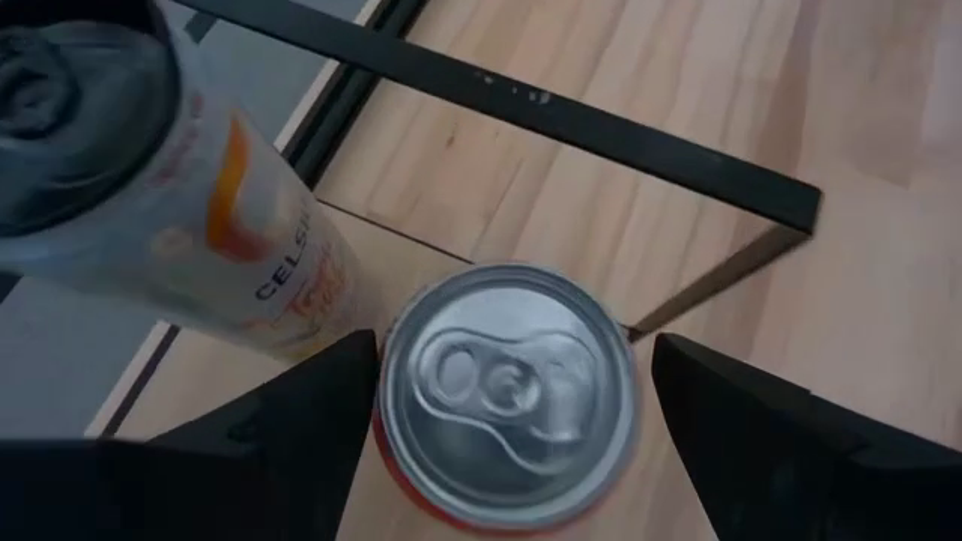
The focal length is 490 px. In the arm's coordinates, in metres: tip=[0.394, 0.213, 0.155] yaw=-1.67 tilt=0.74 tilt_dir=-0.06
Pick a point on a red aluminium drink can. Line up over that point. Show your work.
Red aluminium drink can: at (505, 420)
Where the gripper would land: (529, 360)
Error right in the picture ≈ -0.005 m
Error up in the picture ≈ -0.014 m
Picture right, in the arm's axes = (cos(yaw), sin(yaw)) = (cos(-1.67), sin(-1.67)) = (-0.099, -0.995)
Picture up, in the arm's axes = (-sin(yaw), cos(yaw)) = (0.995, -0.099)
Move = error right × picture right + error up × picture up = -0.005 × (-0.099, -0.995) + (-0.014) × (0.995, -0.099) = (-0.013, 0.006) m
New position = tip + move = (0.394, 0.213) + (-0.013, 0.006) = (0.381, 0.219) m
Length of the move = √((-0.013)² + 0.006²) = 0.014 m
Already lined up (within 0.02 m)? 0.014 < 0.02, so yes
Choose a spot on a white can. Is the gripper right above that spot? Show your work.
White can: at (202, 239)
Where the gripper would land: (529, 360)
Error right in the picture ≈ -0.066 m
Error up in the picture ≈ 0.021 m
Picture right, in the arm's axes = (cos(yaw), sin(yaw)) = (cos(-1.67), sin(-1.67)) = (-0.099, -0.995)
Picture up, in the arm's axes = (-sin(yaw), cos(yaw)) = (0.995, -0.099)
Move = error right × picture right + error up × picture up = -0.066 × (-0.099, -0.995) + 0.021 × (0.995, -0.099) = (0.027, 0.064) m
New position = tip + move = (0.394, 0.213) + (0.027, 0.064) = (0.421, 0.277) m
Length of the move = √(0.027² + 0.064²) = 0.069 m
Lined up (within 0.02 m)? 0.069 ≥ 0.02, so no
